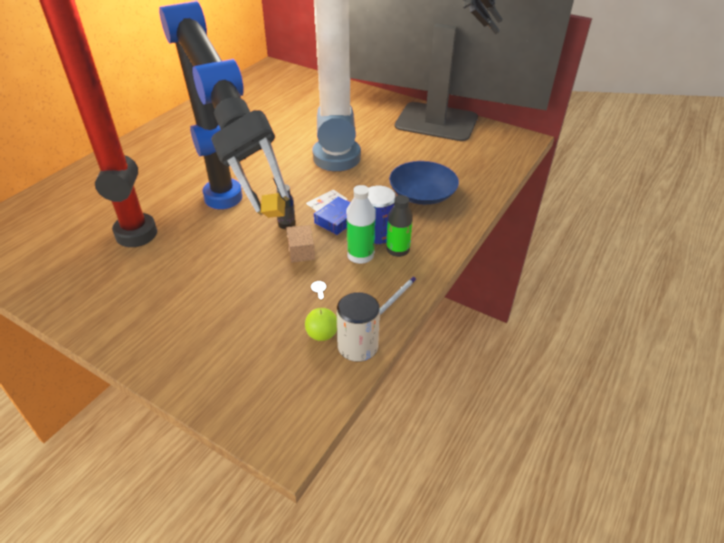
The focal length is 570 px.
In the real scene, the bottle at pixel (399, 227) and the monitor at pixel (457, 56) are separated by 0.61 m, point to point.
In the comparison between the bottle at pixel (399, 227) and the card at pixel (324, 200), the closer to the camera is the bottle.
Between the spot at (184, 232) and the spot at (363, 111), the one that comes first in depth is the spot at (184, 232).
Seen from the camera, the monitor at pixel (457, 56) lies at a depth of 1.51 m.
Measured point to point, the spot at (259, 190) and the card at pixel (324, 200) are 0.17 m apart.
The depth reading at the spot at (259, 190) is 1.40 m.
